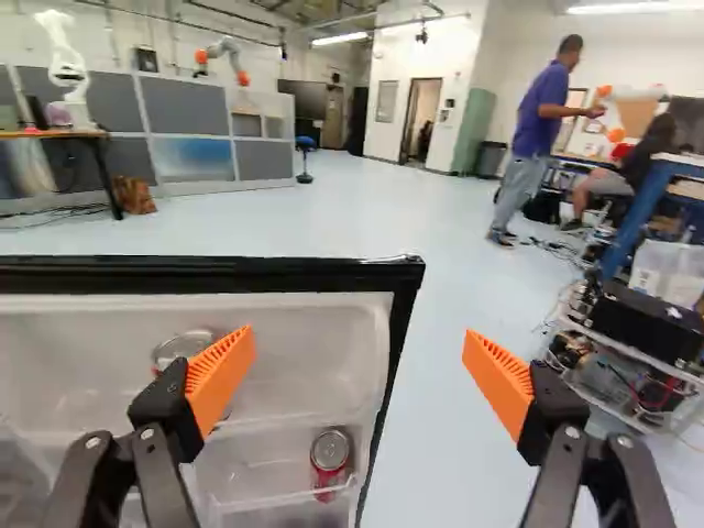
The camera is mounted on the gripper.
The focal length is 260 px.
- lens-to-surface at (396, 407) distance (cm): 101
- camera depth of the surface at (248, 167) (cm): 361
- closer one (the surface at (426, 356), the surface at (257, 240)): surface at (426, 356)
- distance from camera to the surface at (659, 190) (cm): 139
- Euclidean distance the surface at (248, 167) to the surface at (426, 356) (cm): 355
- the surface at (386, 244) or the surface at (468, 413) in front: surface at (468, 413)
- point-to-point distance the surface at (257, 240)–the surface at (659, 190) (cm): 270
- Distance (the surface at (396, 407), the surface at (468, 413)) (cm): 28
